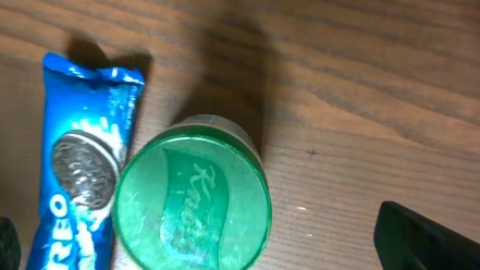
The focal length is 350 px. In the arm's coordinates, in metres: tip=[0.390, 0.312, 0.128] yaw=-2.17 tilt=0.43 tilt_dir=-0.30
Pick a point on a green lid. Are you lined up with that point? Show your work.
Green lid: pixel (193, 201)
Where the gripper would land: (204, 199)
Gap right in the picture: about -0.005 m
Gap up in the picture: about -0.001 m
Picture right, in the arm's axes = (cos(yaw), sin(yaw)) = (cos(-2.17), sin(-2.17)) = (-0.564, -0.826)
Picture up, in the arm's axes = (-sin(yaw), cos(yaw)) = (0.826, -0.564)
Move = gap right * picture right + gap up * picture up = -0.005 * (-0.564, -0.826) + (-0.001) * (0.826, -0.564) = (0.002, 0.005) m
Goal = tip + move = (0.390, 0.312) + (0.002, 0.005) = (0.392, 0.317) m
Length of the move = sqrt(0.002^2 + 0.005^2) = 0.005 m
Lined up (within 0.02 m)? 0.005 < 0.02, so yes
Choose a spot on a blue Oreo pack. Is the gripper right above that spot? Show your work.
Blue Oreo pack: pixel (94, 96)
Where the gripper would land: (204, 199)
Gap right in the picture: about -0.070 m
Gap up in the picture: about 0.043 m
Picture right, in the arm's axes = (cos(yaw), sin(yaw)) = (cos(-2.17), sin(-2.17)) = (-0.564, -0.826)
Picture up, in the arm's axes = (-sin(yaw), cos(yaw)) = (0.826, -0.564)
Move = gap right * picture right + gap up * picture up = -0.070 * (-0.564, -0.826) + 0.043 * (0.826, -0.564) = (0.075, 0.034) m
Goal = tip + move = (0.390, 0.312) + (0.075, 0.034) = (0.465, 0.346) m
Length of the move = sqrt(0.075^2 + 0.034^2) = 0.082 m
Lined up (within 0.02 m)? 0.082 >= 0.02, so no
